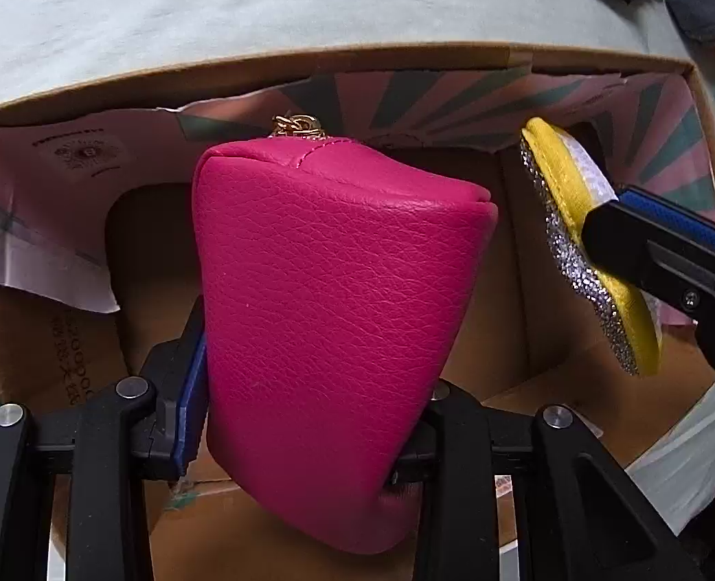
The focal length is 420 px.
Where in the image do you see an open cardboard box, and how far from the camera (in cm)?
(214, 77), 9.4 cm

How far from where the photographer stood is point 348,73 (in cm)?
10.7

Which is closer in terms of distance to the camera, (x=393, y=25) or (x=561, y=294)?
(x=393, y=25)

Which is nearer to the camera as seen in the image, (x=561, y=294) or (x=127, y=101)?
(x=127, y=101)

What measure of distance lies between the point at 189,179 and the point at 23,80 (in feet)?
0.381

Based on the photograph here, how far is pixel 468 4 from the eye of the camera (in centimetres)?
20.5

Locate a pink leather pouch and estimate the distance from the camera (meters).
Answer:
(324, 319), 0.066 meters

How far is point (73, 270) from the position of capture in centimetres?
12.7

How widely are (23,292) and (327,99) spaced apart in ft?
0.369

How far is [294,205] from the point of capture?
62 mm

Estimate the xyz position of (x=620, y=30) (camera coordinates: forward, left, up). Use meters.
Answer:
(0.240, -0.221, 0.183)

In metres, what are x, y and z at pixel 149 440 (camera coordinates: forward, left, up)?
(0.066, 0.035, -0.029)

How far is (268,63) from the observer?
0.095 meters

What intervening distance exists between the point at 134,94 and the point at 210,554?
15.9 centimetres

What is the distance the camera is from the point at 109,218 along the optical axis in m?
0.162

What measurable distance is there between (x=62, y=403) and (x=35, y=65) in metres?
0.172

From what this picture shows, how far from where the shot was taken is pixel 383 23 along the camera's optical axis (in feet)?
0.634

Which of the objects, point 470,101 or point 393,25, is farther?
point 393,25

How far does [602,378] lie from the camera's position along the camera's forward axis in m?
0.191
